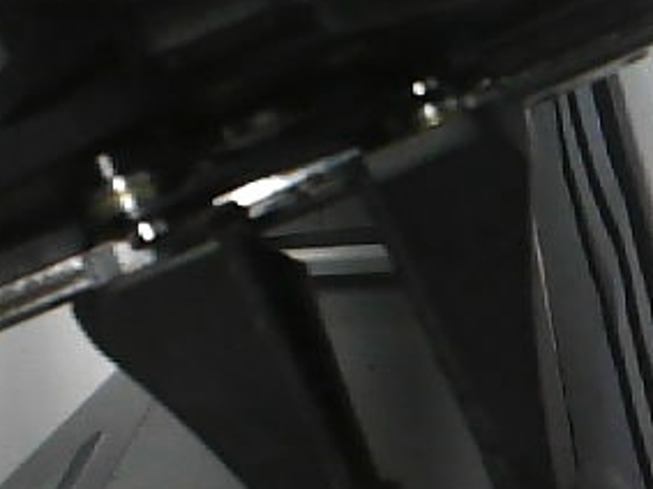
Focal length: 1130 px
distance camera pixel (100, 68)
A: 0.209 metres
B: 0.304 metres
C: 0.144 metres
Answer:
C
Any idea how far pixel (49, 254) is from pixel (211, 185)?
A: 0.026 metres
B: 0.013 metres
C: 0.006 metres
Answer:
A
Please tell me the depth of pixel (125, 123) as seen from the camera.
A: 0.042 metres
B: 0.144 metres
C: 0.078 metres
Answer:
B
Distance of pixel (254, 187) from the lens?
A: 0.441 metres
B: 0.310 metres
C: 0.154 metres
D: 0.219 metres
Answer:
C
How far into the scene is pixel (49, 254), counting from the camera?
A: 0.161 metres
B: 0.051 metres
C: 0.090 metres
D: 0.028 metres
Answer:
A
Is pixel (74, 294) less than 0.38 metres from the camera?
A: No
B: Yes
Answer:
B
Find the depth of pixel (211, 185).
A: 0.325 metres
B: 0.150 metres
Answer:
B
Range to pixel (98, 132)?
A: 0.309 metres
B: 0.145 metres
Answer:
B
